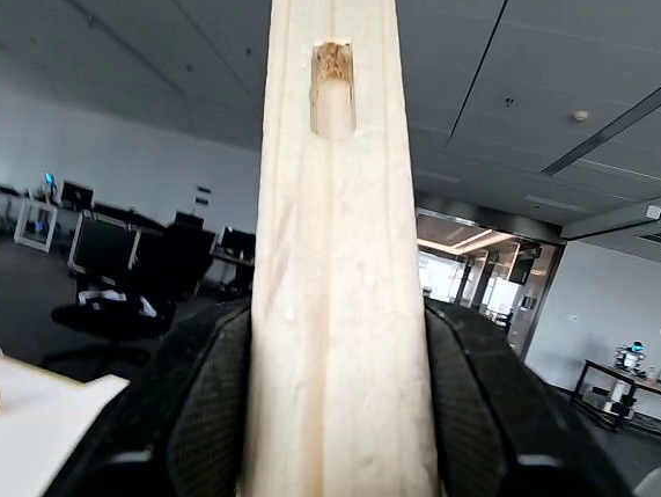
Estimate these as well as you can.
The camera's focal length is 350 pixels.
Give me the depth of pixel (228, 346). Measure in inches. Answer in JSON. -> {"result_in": 2.7}
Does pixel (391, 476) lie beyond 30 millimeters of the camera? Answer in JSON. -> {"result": true}
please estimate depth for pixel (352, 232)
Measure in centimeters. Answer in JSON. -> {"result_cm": 8.9}
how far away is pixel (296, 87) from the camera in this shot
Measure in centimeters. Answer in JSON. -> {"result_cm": 11.1}
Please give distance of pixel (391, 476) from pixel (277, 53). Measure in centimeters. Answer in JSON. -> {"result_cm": 12.1}
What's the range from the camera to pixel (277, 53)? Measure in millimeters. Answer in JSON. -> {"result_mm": 117}
